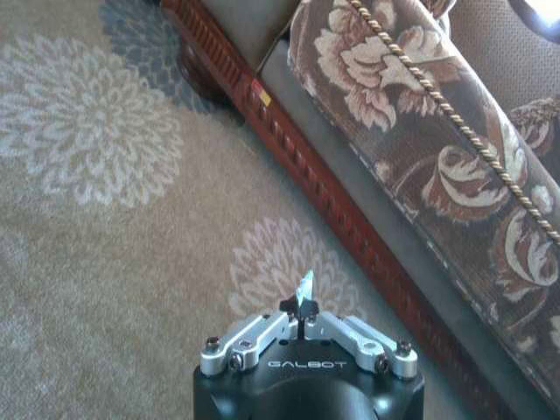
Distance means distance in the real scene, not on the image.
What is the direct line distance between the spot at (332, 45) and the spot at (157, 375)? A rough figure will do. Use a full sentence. Measured in 3D, the distance from the spot at (332, 45) to the spot at (157, 375) is 51 centimeters.
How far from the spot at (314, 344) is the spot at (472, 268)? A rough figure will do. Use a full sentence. The segment joining the spot at (472, 268) and the spot at (314, 344) has a length of 54 centimeters.
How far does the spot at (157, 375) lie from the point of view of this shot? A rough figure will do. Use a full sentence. The distance from the camera to the spot at (157, 375) comes out to 42 centimeters.
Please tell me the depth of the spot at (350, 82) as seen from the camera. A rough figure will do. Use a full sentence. In this image, the depth of the spot at (350, 82) is roughly 53 centimeters.
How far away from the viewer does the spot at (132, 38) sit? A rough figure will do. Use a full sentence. The spot at (132, 38) has a depth from the camera of 71 centimeters.
